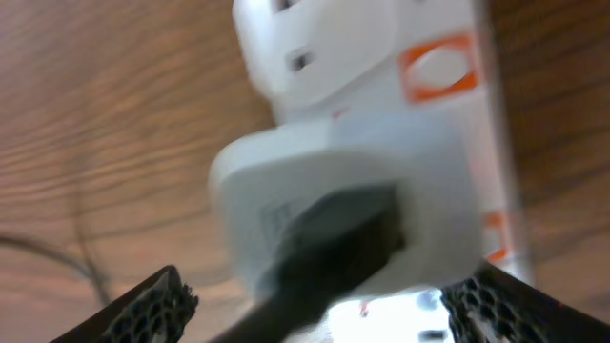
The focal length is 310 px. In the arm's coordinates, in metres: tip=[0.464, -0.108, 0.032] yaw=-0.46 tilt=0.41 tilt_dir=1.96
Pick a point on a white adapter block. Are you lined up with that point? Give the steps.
White adapter block: at (299, 161)
Going straight down, the gripper lands at: (333, 233)
Error right in the picture ≈ 0.006 m (measured in the arm's xy plane; from this camera angle, the point appears left of the landing spot)
Error up in the picture ≈ 0.041 m
Picture right, in the arm's axes = (cos(yaw), sin(yaw)) = (cos(-0.46), sin(-0.46)) = (0.896, -0.444)
Picture up, in the arm's axes = (-sin(yaw), cos(yaw)) = (0.444, 0.896)
Move = error right · picture right + error up · picture up = 0.006 · (0.896, -0.444) + 0.041 · (0.444, 0.896) = (0.024, 0.034) m
New position = tip + move = (0.464, -0.108) + (0.024, 0.034) = (0.488, -0.074) m
Length of the move = √(0.024² + 0.034²) = 0.042 m
Lined up (within 0.02 m)? 0.042 ≥ 0.02, so no
